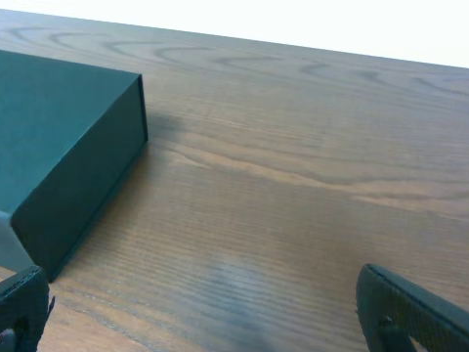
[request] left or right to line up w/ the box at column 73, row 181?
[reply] left
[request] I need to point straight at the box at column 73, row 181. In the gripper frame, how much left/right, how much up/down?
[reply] 9.4 cm to the left; 3.2 cm down
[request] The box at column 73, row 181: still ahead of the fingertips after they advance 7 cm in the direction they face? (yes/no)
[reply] yes
